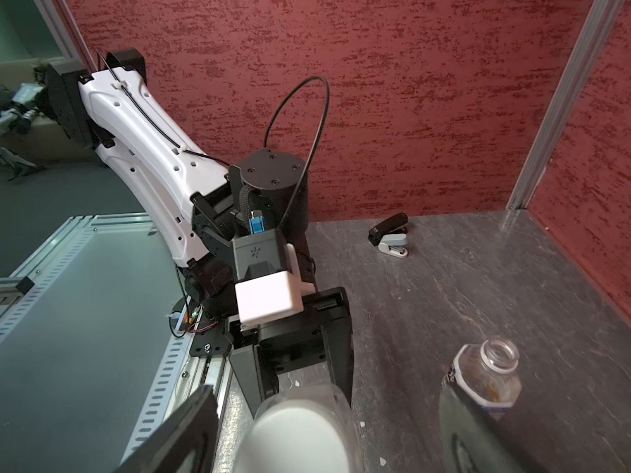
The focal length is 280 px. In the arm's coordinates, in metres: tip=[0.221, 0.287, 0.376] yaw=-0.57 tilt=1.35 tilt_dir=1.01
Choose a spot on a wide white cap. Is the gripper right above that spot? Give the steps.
Wide white cap: pixel (293, 446)
Spot straight below the gripper: (326, 403)
Gap right in the picture ≈ -0.010 m
Gap up in the picture ≈ -0.011 m
Picture right, in the arm's axes = (cos(yaw), sin(yaw)) = (cos(-0.57), sin(-0.57)) = (0.842, -0.540)
Picture up, in the arm's axes = (-sin(yaw), cos(yaw)) = (0.540, 0.842)
Move = gap right × picture right + gap up × picture up = -0.010 × (0.842, -0.540) + (-0.011) × (0.540, 0.842) = (-0.014, -0.004) m
Target = tip + move = (0.221, 0.287) + (-0.014, -0.004) = (0.207, 0.283) m
Length of the move = √((-0.014)² + (-0.004)²) = 0.015 m
Lined up (within 0.02 m)? 0.015 < 0.02, so yes
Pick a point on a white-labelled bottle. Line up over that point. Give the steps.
White-labelled bottle: pixel (486, 377)
Spot straight below the gripper: (326, 403)
Gap right in the picture ≈ 0.152 m
Gap up in the picture ≈ 0.093 m
Picture right, in the arm's axes = (cos(yaw), sin(yaw)) = (cos(-0.57), sin(-0.57)) = (0.842, -0.540)
Picture up, in the arm's axes = (-sin(yaw), cos(yaw)) = (0.540, 0.842)
Move = gap right × picture right + gap up × picture up = 0.152 × (0.842, -0.540) + 0.093 × (0.540, 0.842) = (0.178, -0.004) m
Target = tip + move = (0.221, 0.287) + (0.178, -0.004) = (0.399, 0.283) m
Length of the move = √(0.178² + (-0.004)²) = 0.178 m
Lined up to begin with (within 0.02 m)? 0.178 ≥ 0.02, so no
